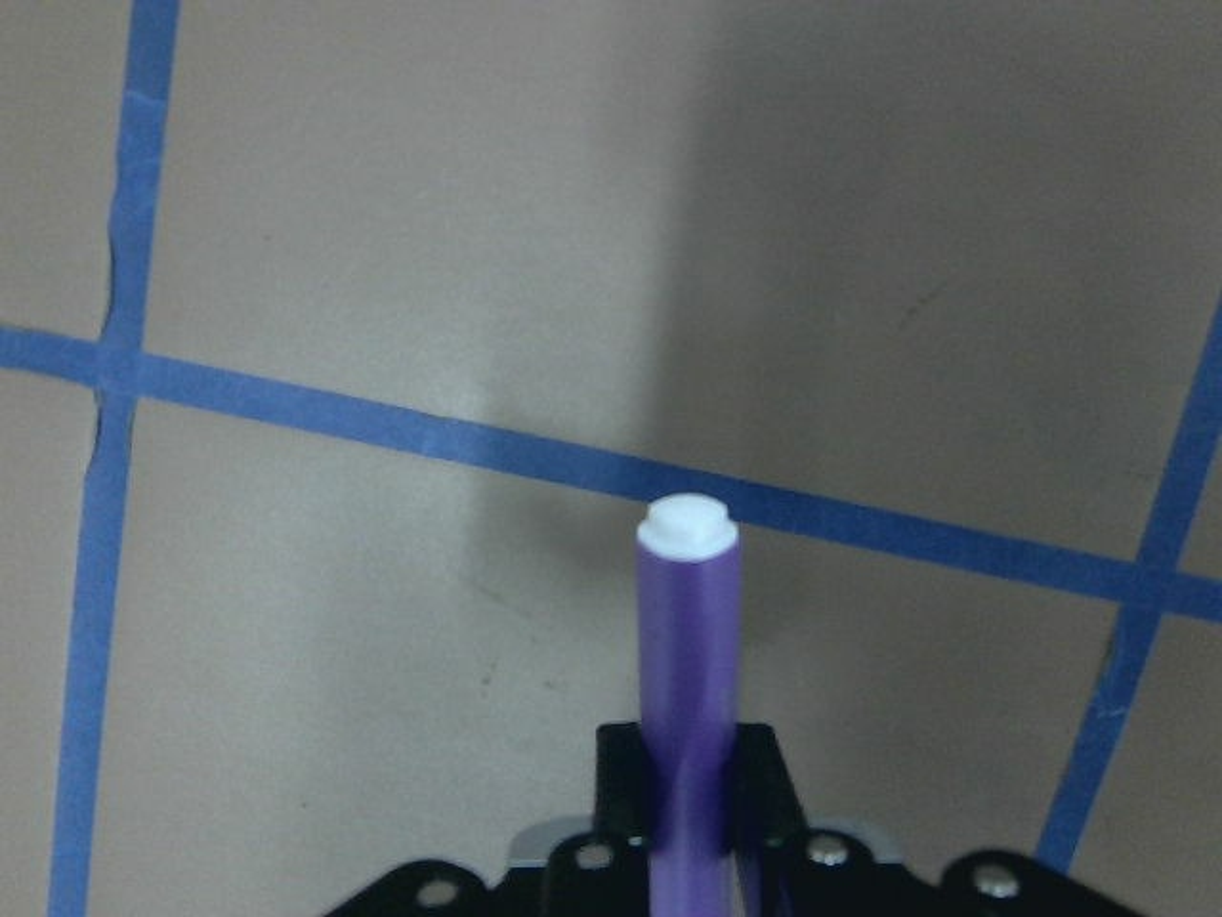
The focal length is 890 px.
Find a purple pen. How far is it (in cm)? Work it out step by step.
Pixel: (684, 535)
Edges: (642, 704), (736, 704)
Size in the image = 736 - 642 = 94 px
True size ~ 1.6 cm
Distance from the camera = focal length * true size / size in the image = 890 * 1.6 / 94 = 15.1 cm
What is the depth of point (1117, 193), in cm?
18.8
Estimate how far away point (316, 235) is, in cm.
19.2
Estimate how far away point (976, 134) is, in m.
0.19
